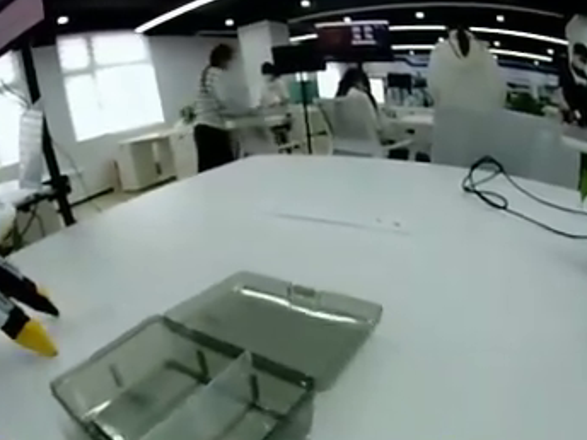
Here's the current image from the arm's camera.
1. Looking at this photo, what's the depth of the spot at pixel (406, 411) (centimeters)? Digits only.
22.6
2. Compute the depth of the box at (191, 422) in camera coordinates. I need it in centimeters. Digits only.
22.2
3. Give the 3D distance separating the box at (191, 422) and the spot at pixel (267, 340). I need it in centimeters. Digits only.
9.0
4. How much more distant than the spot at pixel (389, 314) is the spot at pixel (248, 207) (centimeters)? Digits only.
39.0
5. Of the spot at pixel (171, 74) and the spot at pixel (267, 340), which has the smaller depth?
spot at pixel (267, 340)
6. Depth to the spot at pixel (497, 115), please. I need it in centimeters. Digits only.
98.7
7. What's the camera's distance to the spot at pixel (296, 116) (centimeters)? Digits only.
405.9
